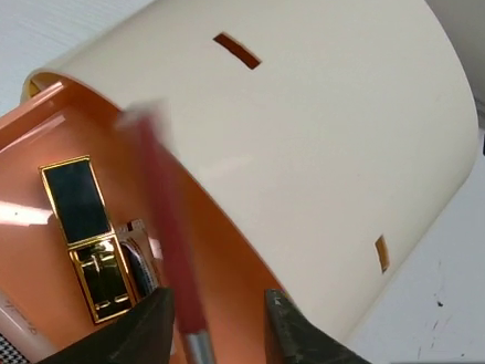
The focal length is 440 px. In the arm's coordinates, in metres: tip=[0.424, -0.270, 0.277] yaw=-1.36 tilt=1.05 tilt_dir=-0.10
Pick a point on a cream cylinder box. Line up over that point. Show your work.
Cream cylinder box: pixel (329, 134)
Where the gripper would land: (88, 291)
Error right in the picture: about 0.056 m
Error up in the picture: about 0.069 m
Picture right, in the arm's axes = (cos(yaw), sin(yaw)) = (cos(-1.36), sin(-1.36)) = (0.209, -0.978)
Picture up, in the arm's axes = (-sin(yaw), cos(yaw)) = (0.978, 0.209)
Move = error right * picture right + error up * picture up = 0.056 * (0.209, -0.978) + 0.069 * (0.978, 0.209) = (0.079, -0.040) m
Goal = tip + move = (0.424, -0.270) + (0.079, -0.040) = (0.503, -0.310) m
Distance to move = sqrt(0.079^2 + (-0.040)^2) = 0.089 m
Lined up to begin with (within 0.02 m)? 0.089 >= 0.02, so no
